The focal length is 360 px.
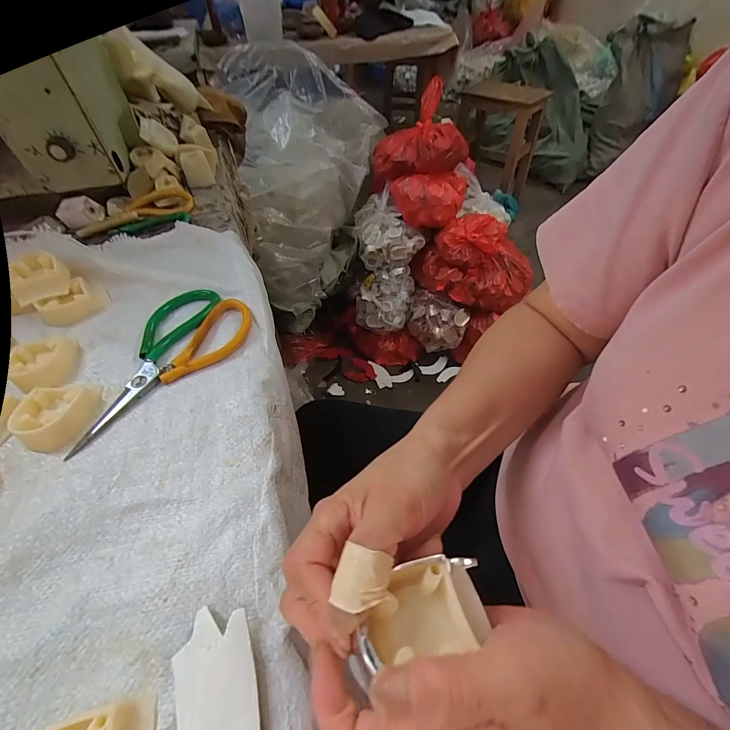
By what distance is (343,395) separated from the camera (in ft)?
3.771

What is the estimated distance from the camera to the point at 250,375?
32.7cm

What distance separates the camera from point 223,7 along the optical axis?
1.018 metres

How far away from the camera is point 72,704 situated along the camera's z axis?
0.195m

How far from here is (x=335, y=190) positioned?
3.338 feet

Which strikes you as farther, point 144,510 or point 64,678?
point 144,510

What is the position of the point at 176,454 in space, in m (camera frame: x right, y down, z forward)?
(-0.148, 0.070, 0.280)

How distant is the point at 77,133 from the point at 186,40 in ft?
2.515

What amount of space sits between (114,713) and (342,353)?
1.070m

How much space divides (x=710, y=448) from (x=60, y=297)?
536mm

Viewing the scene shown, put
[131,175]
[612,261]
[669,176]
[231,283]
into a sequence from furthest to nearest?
[131,175], [231,283], [612,261], [669,176]

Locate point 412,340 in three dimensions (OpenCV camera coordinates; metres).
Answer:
(0.163, -0.083, 1.219)

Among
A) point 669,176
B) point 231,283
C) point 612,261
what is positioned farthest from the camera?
point 231,283

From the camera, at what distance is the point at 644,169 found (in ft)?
0.675

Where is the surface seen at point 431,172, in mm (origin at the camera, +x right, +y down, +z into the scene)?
(191, -556, 1026)

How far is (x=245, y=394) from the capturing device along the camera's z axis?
1.024ft

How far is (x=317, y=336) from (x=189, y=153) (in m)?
0.715

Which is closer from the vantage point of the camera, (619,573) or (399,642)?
(399,642)

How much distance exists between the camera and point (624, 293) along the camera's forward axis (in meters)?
0.225

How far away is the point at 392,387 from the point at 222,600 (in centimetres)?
97.7

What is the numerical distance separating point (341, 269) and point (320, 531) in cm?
101.7

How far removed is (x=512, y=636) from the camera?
142 mm

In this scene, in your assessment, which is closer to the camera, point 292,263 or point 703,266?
point 703,266
